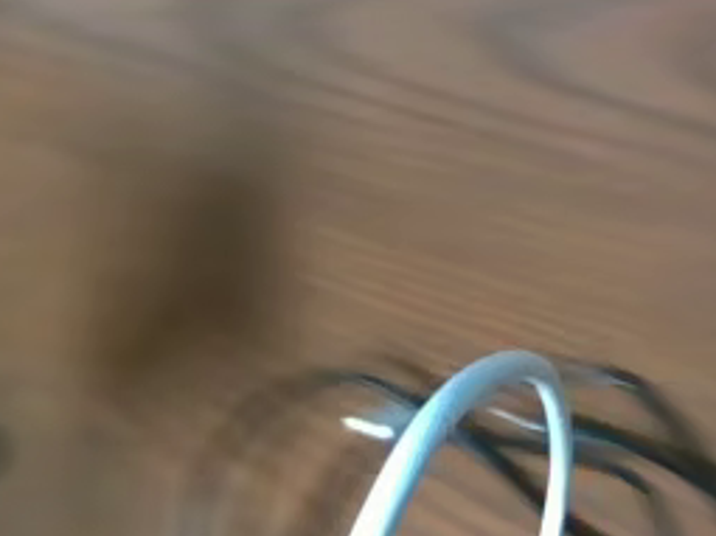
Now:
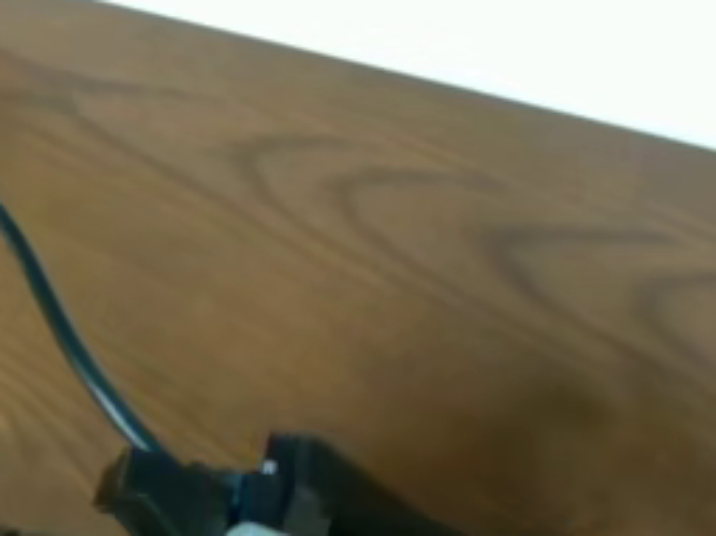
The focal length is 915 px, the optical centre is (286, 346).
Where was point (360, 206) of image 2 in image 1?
[336, 31]
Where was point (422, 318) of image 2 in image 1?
[421, 147]
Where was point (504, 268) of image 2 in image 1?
[516, 61]
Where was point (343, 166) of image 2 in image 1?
out of view
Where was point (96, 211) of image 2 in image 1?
[53, 111]
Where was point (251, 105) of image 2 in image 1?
out of view
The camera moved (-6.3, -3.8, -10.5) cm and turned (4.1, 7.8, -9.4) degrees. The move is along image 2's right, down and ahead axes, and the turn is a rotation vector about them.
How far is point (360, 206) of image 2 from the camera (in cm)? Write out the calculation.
In image 1: (336, 31)
Lens distortion: small
With the camera's turn undone = (336, 31) rotated by (-4.1, -7.8, 9.4) degrees = (256, 105)
Parallax in x = 256 - 360 = -104 px
Pixels from centre = 256 - 286 = -30 px
Depth = (focal length * move right - pixels from centre * move ahead) / parallax = (915 * (-6.3) - (-30) * (-10.5)) / (-104) = (-5764.5 - 315) / (-104) = -6079.5 / (-104) = 58.5 cm
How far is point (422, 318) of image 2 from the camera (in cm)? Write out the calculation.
In image 1: (421, 147)
Lens distortion: small
With the camera's turn undone = (421, 147) rotated by (-4.1, -7.8, 9.4) degrees = (320, 230)
Parallax in x = 320 - 422 = -102 px
Pixels from centre = 320 - 286 = 34 px
Depth = (focal length * move right - pixels from centre * move ahead) / parallax = (915 * (-6.3) - 34 * (-10.5)) / (-102) = (-5764.5 - (-357)) / (-102) = -5407.5 / (-102) = 53.0 cm
